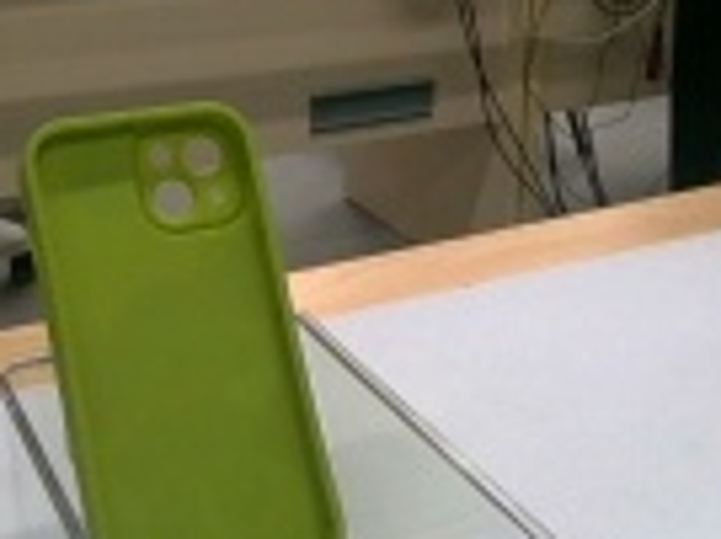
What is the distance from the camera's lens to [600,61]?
1873 mm

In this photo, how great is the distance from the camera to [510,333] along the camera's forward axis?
0.532 meters

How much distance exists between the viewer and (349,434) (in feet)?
1.192

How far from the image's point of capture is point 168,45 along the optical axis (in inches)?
60.88

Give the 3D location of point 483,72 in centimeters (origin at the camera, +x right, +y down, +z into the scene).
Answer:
(18.8, -30.7, 178.2)

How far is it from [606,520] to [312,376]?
0.114 m

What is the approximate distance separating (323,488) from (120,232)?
0.332 ft

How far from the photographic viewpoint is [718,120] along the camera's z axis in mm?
1661

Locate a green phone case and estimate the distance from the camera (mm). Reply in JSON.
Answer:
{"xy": [178, 365], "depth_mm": 362}

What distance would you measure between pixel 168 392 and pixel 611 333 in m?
0.242

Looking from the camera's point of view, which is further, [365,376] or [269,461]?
[269,461]

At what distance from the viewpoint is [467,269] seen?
2.122ft

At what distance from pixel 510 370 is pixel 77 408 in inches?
8.35

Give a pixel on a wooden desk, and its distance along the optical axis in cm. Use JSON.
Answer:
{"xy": [189, 8], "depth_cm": 153.6}

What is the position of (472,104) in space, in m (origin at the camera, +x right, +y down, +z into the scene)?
(0.174, -0.261, 1.812)

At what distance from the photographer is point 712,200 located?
2.454 ft

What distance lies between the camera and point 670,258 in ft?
2.003

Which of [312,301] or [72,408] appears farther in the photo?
[312,301]
